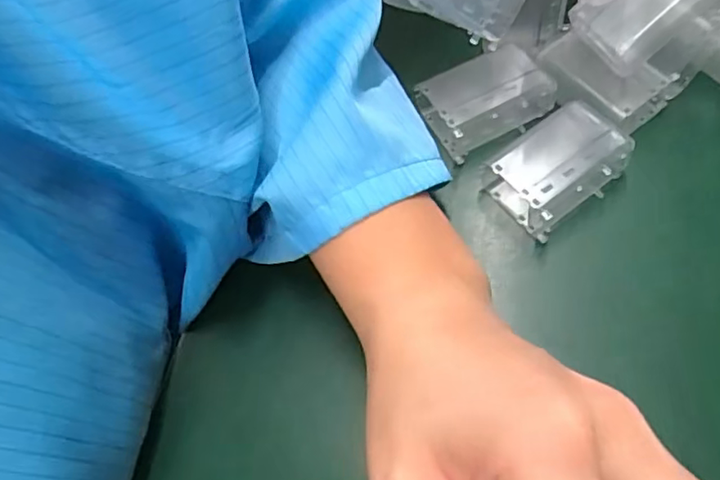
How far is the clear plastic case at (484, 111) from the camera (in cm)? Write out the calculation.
Endpoints: (434, 135), (543, 71)
True size ~ 6.1 cm
Size in pixels = sqrt((543 - 434)**2 + (135 - 71)**2) = 126 px
Focal length ~ 580 px
Depth = focal length * true size / size in pixels = 580 * 6.1 / 126 = 28.1 cm
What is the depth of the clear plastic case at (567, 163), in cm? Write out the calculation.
Endpoints: (506, 212), (611, 124)
True size ~ 6.1 cm
Size in pixels = sqrt((611 - 506)**2 + (212 - 124)**2) = 137 px
Depth = focal length * true size / size in pixels = 580 * 6.1 / 137 = 25.8 cm
